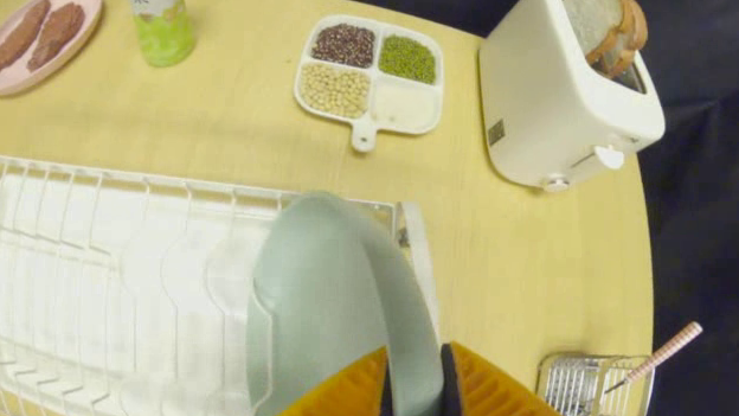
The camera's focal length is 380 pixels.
The estimated depth of the table at (x=225, y=120) from the camera is 0.373 m.
In this photo, of the spoon at (x=657, y=357) and the surface at (x=338, y=113), the one closer to the camera is the spoon at (x=657, y=357).
The range from the camera to the surface at (x=605, y=50) is 0.287 m.
The segment joining the surface at (x=139, y=280) and the spoon at (x=657, y=357) has a length of 0.486 m.
The distance separating the table at (x=225, y=120) and the surface at (x=232, y=208) is roughly 0.112 m.
The picture puts the surface at (x=233, y=57) at a depth of 0.410 m.
Looking at the surface at (x=232, y=208) and the surface at (x=461, y=141), the camera sits closer to the surface at (x=232, y=208).
Seen from the camera, the surface at (x=454, y=65) lies at a depth of 0.490 m.
